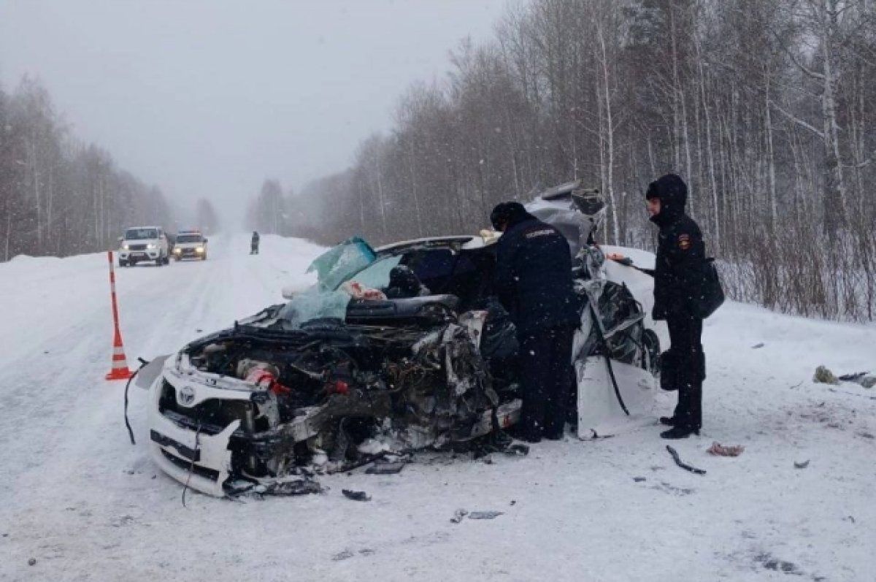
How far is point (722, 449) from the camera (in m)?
4.543
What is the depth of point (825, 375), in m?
6.402
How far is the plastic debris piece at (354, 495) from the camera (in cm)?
388.9
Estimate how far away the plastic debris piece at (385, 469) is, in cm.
431.2
